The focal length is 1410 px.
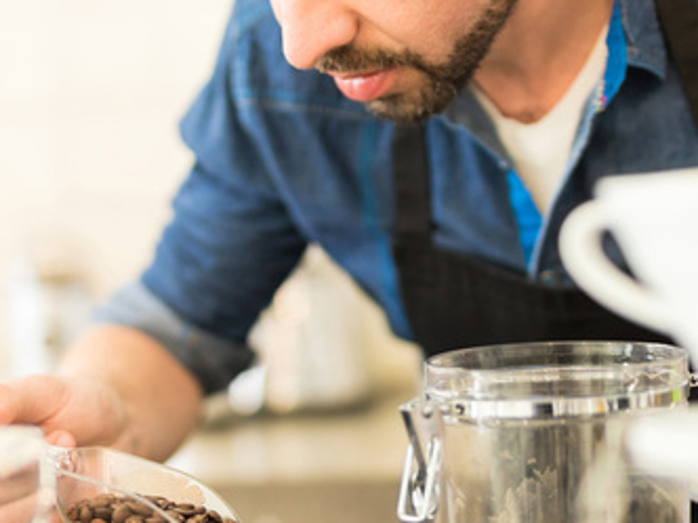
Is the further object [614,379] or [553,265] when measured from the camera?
[553,265]

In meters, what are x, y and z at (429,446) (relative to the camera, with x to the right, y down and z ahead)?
(0.06, 0.14, 1.05)

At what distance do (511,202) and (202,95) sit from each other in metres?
0.44

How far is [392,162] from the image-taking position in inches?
67.2

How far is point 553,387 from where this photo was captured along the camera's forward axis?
990 millimetres

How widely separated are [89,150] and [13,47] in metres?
0.26

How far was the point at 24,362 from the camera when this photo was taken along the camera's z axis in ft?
8.46

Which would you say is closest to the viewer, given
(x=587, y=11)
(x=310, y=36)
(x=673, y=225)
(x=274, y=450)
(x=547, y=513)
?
(x=673, y=225)

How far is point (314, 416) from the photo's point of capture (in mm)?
2546

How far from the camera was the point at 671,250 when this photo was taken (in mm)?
665

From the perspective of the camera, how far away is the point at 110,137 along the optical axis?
9.07ft

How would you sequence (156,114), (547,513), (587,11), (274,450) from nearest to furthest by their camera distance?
1. (547,513)
2. (587,11)
3. (274,450)
4. (156,114)

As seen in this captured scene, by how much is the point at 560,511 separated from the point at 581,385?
9 cm

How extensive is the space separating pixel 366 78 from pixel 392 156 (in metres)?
0.29

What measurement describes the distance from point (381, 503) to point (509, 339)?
21.4 inches

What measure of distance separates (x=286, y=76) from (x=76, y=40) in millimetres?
1159

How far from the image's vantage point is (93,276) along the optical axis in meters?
2.76

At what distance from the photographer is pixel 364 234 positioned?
5.81ft

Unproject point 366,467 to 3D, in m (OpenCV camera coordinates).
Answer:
(0.03, 0.32, 2.16)

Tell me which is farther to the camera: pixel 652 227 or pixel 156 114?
pixel 156 114

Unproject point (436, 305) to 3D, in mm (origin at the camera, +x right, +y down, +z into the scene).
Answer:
(108, 55, 1747)

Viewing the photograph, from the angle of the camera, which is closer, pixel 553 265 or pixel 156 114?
pixel 553 265

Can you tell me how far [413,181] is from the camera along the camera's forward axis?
1.70 metres
